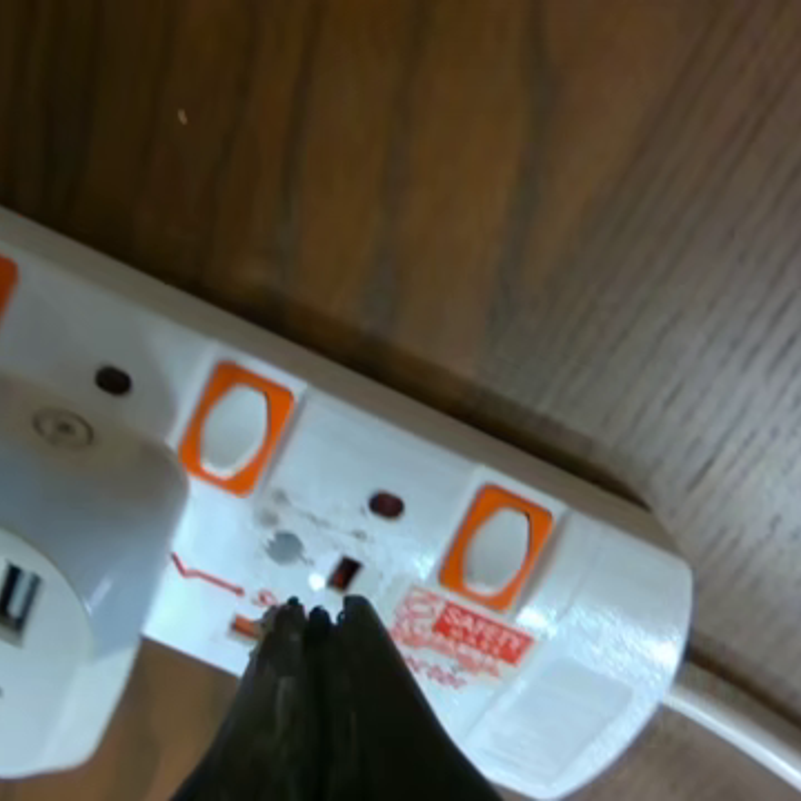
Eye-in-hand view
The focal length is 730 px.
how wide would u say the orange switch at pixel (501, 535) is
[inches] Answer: In reality, the orange switch at pixel (501, 535) is 0.6 inches wide.
